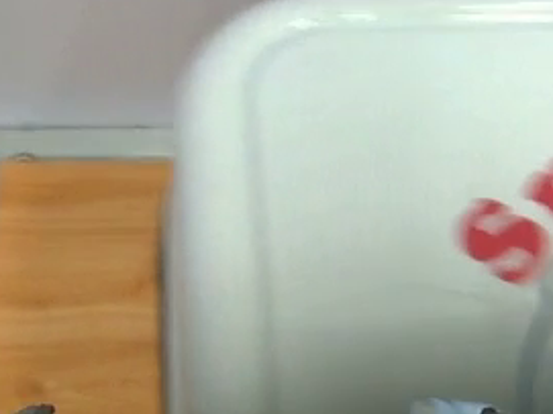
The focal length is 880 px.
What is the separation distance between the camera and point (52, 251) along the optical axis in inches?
21.24

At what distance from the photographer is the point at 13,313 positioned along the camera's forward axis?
0.52 meters

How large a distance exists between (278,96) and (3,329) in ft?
0.93

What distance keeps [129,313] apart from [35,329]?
5.6 centimetres

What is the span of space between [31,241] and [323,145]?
297mm

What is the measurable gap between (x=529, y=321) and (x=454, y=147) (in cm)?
6.5

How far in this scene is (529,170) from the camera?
0.30 metres

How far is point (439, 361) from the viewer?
265 mm

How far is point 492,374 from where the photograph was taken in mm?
264

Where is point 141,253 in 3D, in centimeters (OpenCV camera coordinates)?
(-8.2, 3.0, 54.2)

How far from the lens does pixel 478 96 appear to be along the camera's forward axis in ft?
1.02

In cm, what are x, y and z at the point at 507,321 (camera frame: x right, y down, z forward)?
(7.2, 3.6, 27.2)

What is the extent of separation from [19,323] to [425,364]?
321 millimetres

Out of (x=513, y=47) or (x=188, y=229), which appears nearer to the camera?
(x=188, y=229)

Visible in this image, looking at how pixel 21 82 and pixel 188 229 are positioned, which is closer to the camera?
pixel 188 229

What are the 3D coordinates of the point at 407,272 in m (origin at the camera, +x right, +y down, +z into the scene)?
(0.041, 0.021, 0.279)

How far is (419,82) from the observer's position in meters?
0.31

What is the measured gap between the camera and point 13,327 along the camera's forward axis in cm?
51.5

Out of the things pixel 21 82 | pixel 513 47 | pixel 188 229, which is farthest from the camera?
pixel 21 82

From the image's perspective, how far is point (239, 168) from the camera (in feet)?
0.96

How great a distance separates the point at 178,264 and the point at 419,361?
0.08 metres

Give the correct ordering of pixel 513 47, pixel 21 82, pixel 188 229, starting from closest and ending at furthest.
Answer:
pixel 188 229, pixel 513 47, pixel 21 82
